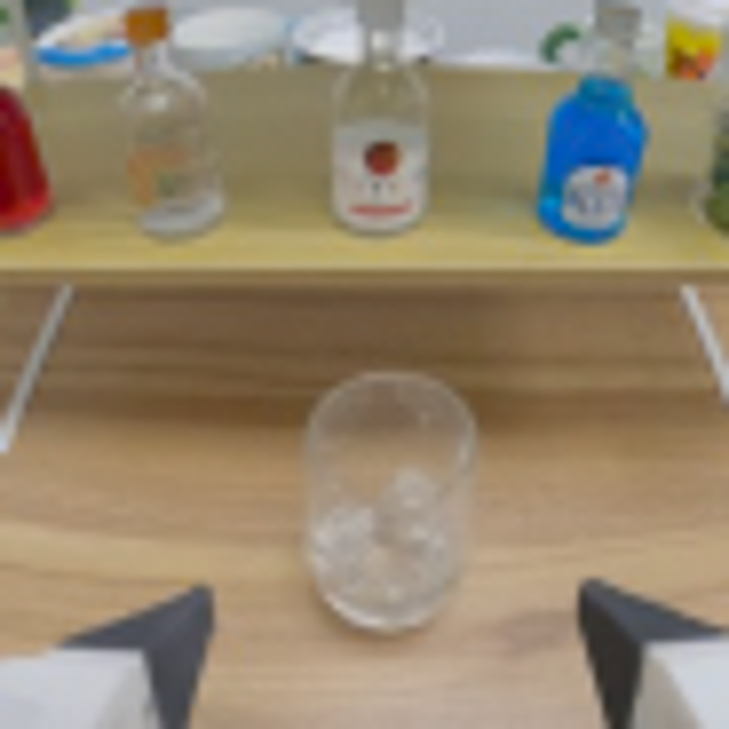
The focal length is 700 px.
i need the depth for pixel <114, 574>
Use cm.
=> 34.8 centimeters from the camera.
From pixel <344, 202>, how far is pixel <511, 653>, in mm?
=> It comes to 230 millimeters.
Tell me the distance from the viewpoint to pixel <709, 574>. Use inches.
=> 13.3 inches, roughly.
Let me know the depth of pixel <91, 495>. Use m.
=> The camera is 0.382 meters from pixel <91, 495>.
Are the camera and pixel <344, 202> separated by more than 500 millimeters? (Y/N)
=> N
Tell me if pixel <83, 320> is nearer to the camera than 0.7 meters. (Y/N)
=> Y
